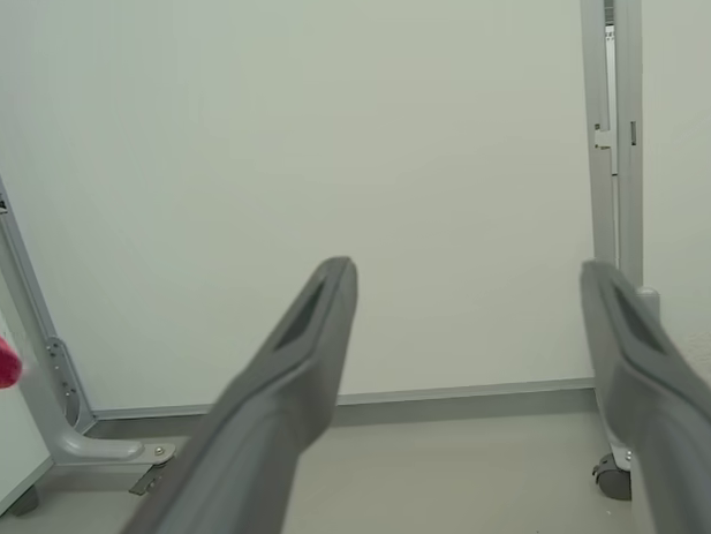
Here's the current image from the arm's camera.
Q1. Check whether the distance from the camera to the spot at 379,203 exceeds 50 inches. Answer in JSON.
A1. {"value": false}

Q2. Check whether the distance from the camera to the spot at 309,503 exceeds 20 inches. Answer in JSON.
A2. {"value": true}

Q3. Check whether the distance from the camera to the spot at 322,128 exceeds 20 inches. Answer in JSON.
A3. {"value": true}

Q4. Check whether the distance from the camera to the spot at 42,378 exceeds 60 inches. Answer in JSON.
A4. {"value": false}

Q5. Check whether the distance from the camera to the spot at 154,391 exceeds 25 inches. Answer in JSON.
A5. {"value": true}

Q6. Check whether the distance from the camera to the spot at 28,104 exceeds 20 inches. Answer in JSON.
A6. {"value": true}

